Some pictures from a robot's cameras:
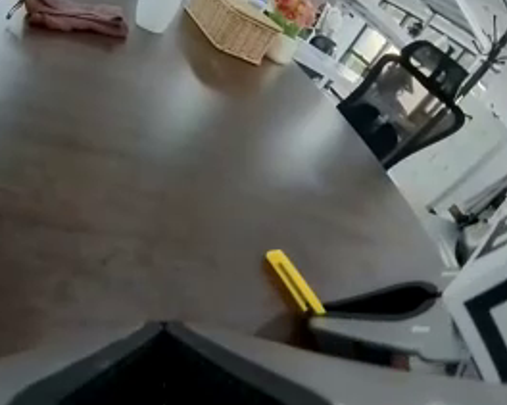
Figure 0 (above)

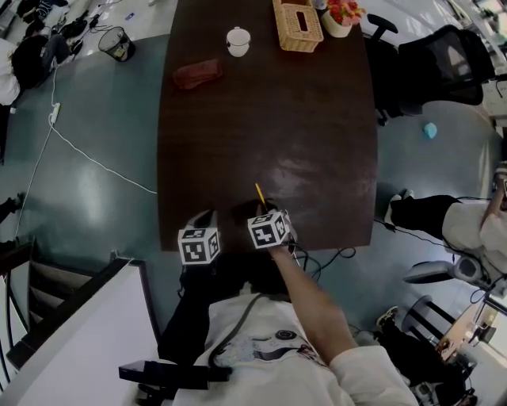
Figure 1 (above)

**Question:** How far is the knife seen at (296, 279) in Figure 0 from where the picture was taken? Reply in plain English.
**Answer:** 9.5 in, roughly.

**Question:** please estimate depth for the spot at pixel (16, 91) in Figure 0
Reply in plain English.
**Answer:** I'd say 7.5 in.

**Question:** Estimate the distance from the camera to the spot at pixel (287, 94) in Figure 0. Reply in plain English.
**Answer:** The spot at pixel (287, 94) in Figure 0 sits about 23.7 in away.

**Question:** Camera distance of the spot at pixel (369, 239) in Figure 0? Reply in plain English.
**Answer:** The depth is 15.5 in.

